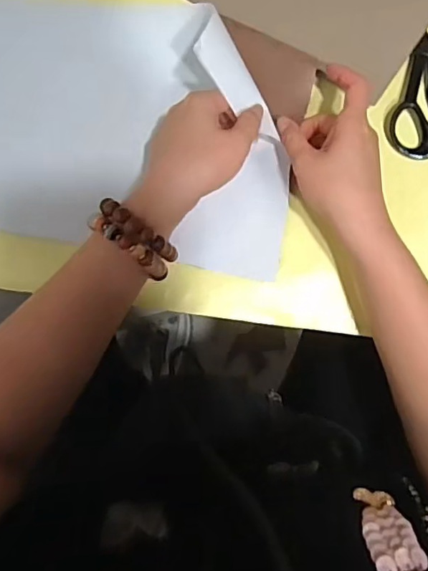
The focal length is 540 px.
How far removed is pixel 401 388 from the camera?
0.423m

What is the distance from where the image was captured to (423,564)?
0.277 m

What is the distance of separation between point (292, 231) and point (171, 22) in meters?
0.225

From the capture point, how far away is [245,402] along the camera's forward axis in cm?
48.0

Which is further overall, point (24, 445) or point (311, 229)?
point (311, 229)

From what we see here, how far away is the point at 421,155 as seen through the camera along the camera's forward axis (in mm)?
471

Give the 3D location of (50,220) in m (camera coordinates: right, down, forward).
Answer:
(-0.151, -0.063, 0.499)

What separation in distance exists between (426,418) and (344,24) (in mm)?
357

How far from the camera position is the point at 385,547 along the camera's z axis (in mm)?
282

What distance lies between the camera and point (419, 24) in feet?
1.542

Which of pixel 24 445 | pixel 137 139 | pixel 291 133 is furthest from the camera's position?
pixel 137 139

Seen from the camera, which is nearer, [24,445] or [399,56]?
[24,445]

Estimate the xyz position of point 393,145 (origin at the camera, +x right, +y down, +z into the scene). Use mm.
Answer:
(164, -129, 474)

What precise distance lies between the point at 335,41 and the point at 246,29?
9.0cm

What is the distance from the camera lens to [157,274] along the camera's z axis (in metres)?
0.409

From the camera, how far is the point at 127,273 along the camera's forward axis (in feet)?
1.291

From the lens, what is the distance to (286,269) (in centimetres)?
47.7

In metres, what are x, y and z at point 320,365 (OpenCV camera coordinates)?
(0.104, 0.073, 0.539)

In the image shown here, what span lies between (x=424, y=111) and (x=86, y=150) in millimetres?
317

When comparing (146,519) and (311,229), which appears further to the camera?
(311,229)

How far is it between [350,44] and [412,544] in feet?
1.345

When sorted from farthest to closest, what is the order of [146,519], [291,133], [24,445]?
1. [291,133]
2. [24,445]
3. [146,519]

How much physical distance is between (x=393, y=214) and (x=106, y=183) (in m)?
0.267
